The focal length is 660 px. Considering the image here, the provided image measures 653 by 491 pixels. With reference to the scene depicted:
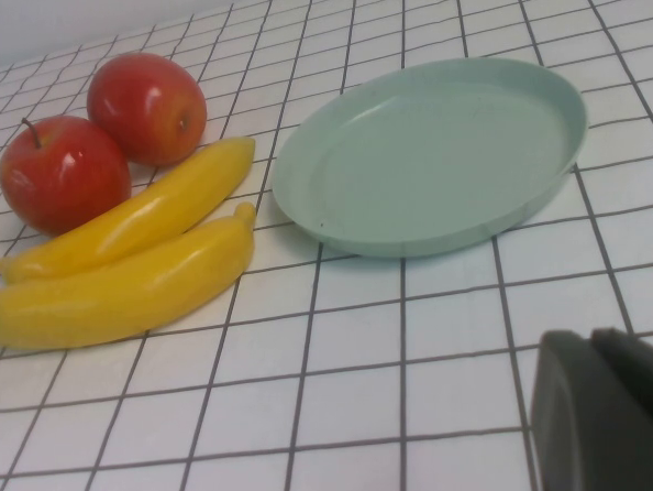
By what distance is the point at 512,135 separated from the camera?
1.307 ft

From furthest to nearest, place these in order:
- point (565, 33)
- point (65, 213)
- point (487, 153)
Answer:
point (565, 33), point (65, 213), point (487, 153)

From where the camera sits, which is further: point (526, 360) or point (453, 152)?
point (453, 152)

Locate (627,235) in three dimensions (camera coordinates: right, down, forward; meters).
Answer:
(0.144, -0.005, 0.320)

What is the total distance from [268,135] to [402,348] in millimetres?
241

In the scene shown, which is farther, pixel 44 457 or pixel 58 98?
pixel 58 98

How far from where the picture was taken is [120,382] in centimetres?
35.2

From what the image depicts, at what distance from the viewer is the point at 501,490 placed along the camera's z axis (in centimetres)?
24.7

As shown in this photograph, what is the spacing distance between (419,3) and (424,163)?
0.25 metres

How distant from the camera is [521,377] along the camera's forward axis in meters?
0.28

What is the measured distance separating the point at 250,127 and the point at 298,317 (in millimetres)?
218

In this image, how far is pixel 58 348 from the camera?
15.17 inches

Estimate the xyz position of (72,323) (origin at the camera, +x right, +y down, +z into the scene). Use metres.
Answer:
(-0.137, 0.042, 0.363)

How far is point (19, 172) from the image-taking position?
417 mm

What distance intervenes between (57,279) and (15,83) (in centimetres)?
46.8

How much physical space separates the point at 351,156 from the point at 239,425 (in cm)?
19.9

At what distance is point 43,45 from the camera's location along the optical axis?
0.80 metres

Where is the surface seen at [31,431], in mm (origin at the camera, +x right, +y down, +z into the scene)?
(-152, 96, 346)

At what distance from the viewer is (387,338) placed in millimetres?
318

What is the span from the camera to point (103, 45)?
2.493 ft

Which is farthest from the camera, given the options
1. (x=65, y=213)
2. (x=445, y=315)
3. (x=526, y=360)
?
(x=65, y=213)

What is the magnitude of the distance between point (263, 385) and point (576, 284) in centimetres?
15.4

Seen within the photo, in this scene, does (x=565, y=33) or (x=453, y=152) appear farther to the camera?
(x=565, y=33)
